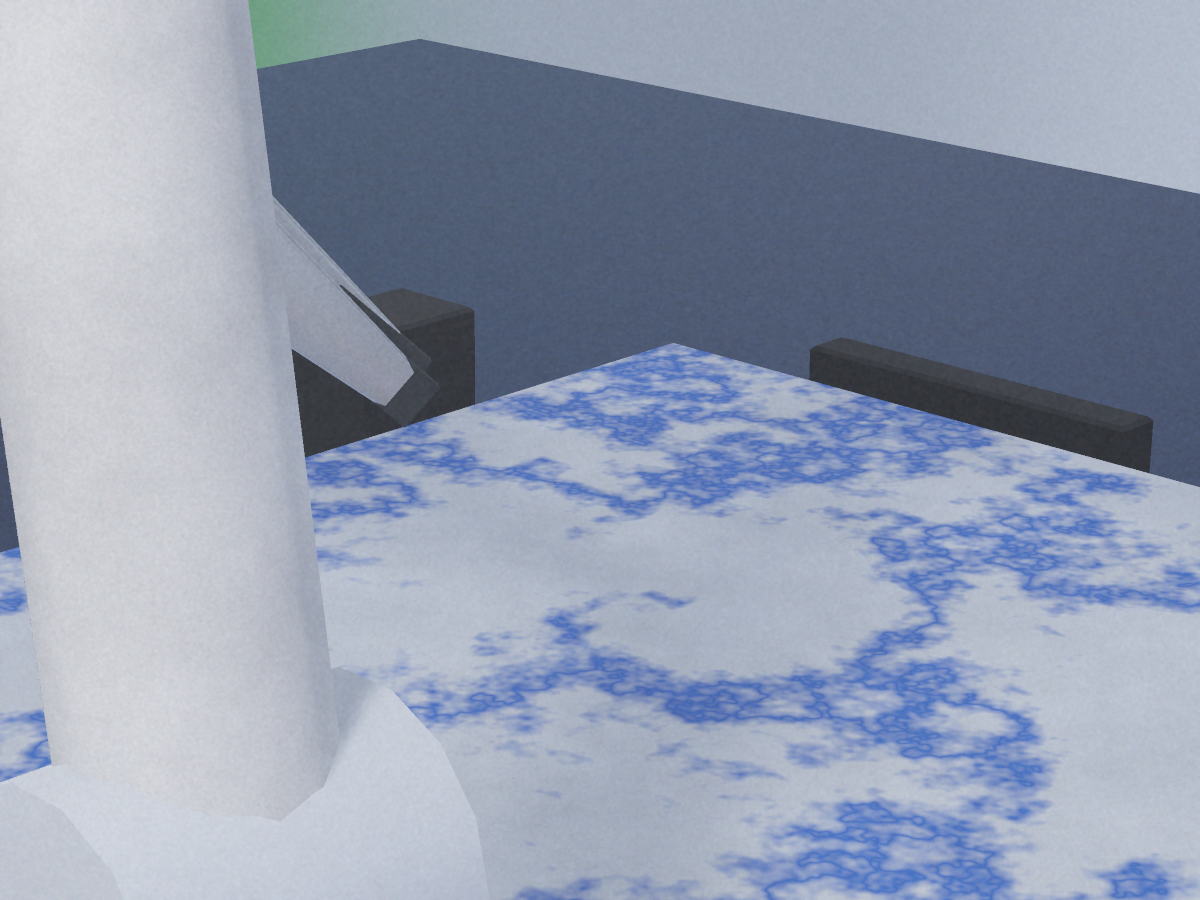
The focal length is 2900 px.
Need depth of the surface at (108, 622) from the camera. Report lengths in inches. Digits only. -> 24
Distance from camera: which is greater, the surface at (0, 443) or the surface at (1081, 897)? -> surface at (0, 443)
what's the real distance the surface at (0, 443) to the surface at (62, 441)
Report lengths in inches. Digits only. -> 135
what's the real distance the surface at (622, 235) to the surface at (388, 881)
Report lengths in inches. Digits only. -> 175
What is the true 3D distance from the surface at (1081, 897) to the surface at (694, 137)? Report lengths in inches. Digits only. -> 193
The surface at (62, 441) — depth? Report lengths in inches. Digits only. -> 24
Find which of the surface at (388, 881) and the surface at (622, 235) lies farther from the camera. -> surface at (622, 235)
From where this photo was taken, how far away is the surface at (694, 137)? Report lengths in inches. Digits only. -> 228
